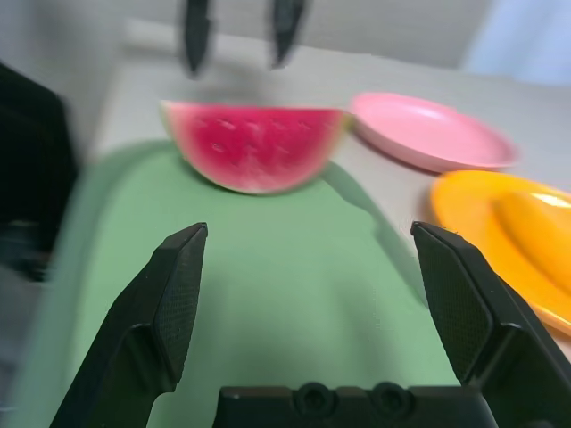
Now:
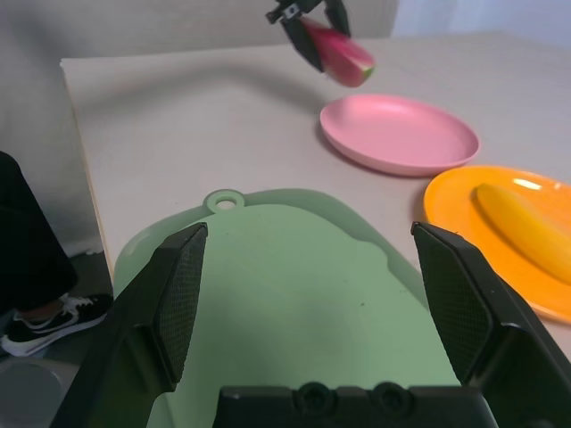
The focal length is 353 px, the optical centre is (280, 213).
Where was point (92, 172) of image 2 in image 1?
[112, 94]
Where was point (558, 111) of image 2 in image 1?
out of view
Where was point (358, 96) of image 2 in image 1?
[393, 95]
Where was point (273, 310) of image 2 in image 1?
[227, 233]
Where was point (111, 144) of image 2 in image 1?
[140, 80]
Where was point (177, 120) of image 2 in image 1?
[210, 79]
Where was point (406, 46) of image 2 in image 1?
[467, 80]
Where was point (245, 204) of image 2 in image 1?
hidden
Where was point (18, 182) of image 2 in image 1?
[64, 124]
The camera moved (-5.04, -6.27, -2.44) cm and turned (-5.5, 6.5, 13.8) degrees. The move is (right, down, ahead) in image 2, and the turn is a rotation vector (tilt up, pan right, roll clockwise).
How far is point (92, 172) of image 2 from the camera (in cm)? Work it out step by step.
Match in image 1: (112, 94)
Lens distortion: small
With the camera's turn undone = (112, 94) rotated by (5.5, -6.5, -13.8) degrees = (22, 99)
Disparity in y = 99 - 172 = -73 px
Pixels from centre = 99 - 213 = -114 px
Depth = (focal length · move down - pixels from centre · move ahead) / disparity = (353 · (-6.27) - (-114) · (-2.44)) / (-73) = (-2213.31 - 278.16) / (-73) = -2491.47 / (-73) = 34.1 cm
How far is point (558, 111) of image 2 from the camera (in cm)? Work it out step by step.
Match in image 1: out of view, so can't triangulate
Depth by eye ≈ 55.1 cm
